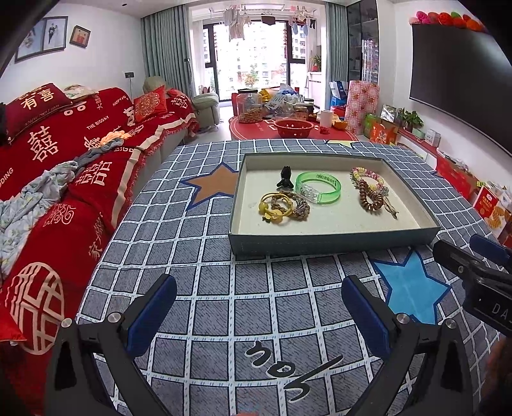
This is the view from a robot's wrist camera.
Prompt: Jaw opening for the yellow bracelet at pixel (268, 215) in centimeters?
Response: Roughly 4.9 centimeters.

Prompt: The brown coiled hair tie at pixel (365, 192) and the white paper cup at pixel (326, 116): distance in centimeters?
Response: About 93.8 centimeters, straight-line.

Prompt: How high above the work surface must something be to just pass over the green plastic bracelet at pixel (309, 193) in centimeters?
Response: Its top is 2.0 centimeters up.

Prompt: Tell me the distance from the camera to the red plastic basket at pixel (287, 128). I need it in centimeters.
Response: Approximately 76.0 centimeters.

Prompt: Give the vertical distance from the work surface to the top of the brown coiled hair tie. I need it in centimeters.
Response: Its top is 2.5 centimeters up.

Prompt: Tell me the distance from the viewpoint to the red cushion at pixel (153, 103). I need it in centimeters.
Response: 161.1 centimeters.

